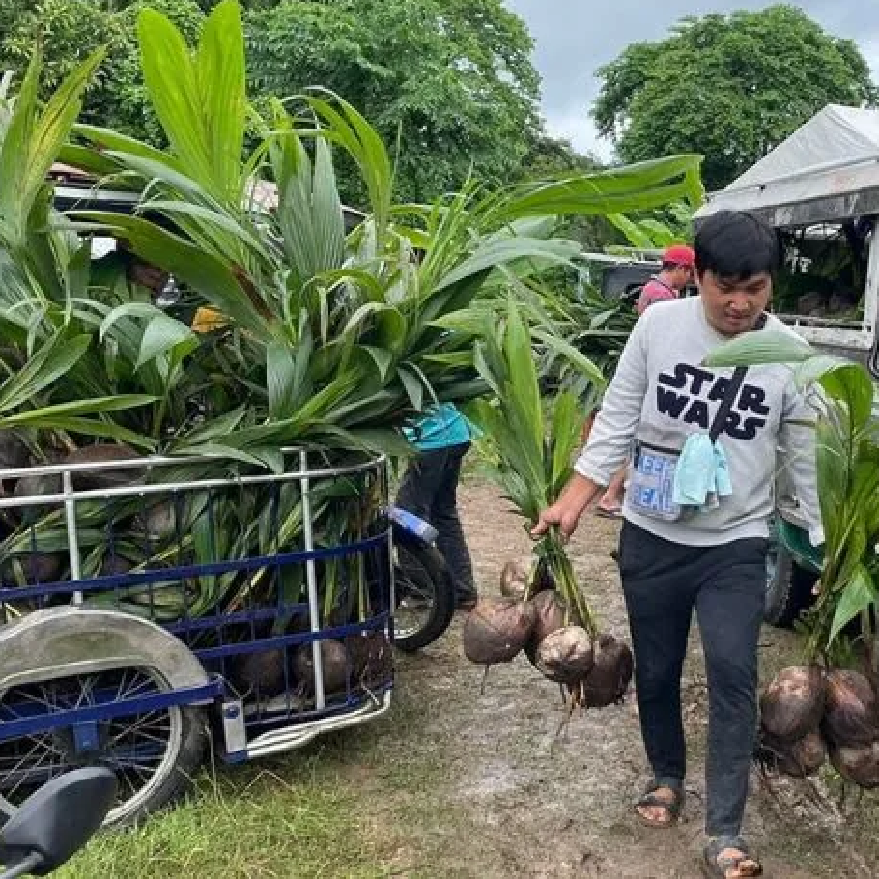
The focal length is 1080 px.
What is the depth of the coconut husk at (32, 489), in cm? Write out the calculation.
Edges: (30, 476), (30, 525)
Actual size ≈ 12.8 cm
Size in the image = 525 - 476 = 49 px
Distance from the camera = focal length · actual size / size in the image = 1080 · 12.8 / 49 = 282.1 cm
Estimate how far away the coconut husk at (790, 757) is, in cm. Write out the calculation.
Edges: (760, 750), (827, 750)
Actual size ≈ 15.9 cm
Size in the image = 827 - 760 = 67 px
Distance from the camera = focal length · actual size / size in the image = 1080 · 15.9 / 67 = 256.3 cm
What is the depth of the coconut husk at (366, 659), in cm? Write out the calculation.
Edges: (365, 631), (378, 687)
Actual size ≈ 17.2 cm
Size in the image = √((378 - 365)² + (687 - 631)²) = 57 px
Distance from the camera = focal length · actual size / size in the image = 1080 · 17.2 / 57 = 325.9 cm
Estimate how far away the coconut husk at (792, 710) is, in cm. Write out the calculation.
Edges: (791, 665), (791, 744)
Actual size ≈ 18.5 cm
Size in the image = 744 - 665 = 79 px
Distance from the camera = focal length · actual size / size in the image = 1080 · 18.5 / 79 = 252.9 cm
